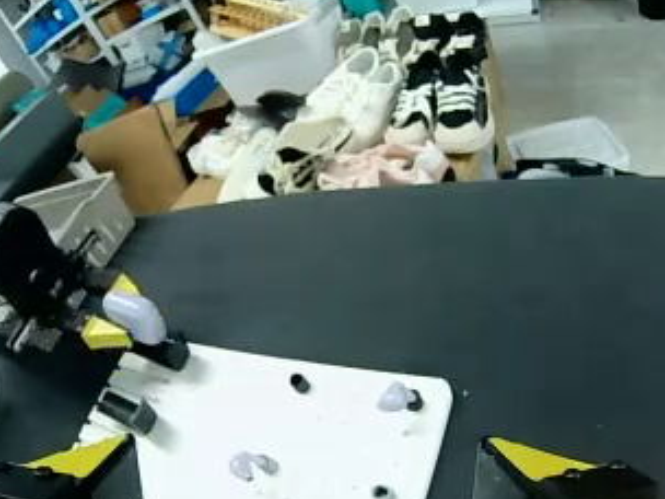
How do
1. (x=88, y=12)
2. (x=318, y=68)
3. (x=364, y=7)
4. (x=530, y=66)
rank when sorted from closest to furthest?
(x=318, y=68) → (x=364, y=7) → (x=530, y=66) → (x=88, y=12)

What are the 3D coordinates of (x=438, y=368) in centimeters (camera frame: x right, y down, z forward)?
(6.9, 7.7, 28.7)

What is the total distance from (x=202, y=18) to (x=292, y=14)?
250.9 centimetres

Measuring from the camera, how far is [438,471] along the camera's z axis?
23.9cm

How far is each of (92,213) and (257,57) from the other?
0.833 metres

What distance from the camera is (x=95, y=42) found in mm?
3607

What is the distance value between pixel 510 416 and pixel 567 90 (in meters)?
1.917

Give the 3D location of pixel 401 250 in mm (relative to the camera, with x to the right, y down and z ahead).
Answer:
(56, 1, 373)

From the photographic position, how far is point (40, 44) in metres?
3.735

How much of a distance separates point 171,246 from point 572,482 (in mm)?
502

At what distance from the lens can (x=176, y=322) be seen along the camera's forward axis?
41.6cm

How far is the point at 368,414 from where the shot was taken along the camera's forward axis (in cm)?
27.3

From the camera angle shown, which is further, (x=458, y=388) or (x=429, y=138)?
(x=429, y=138)

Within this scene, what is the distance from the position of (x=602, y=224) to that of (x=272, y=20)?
3.903 ft

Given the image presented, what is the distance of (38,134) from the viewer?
49.54 inches

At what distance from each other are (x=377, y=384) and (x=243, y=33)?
1.287 metres

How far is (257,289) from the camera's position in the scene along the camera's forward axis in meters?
0.404

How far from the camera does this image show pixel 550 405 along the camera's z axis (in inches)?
9.45

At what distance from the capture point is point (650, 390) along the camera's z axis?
0.218 m

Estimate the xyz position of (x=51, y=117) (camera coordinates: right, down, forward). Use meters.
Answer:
(-0.933, -0.459, 1.297)

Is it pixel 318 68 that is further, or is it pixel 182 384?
pixel 318 68

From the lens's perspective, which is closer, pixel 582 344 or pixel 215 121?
pixel 582 344

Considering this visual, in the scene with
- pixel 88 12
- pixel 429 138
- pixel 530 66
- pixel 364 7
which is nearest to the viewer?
pixel 429 138
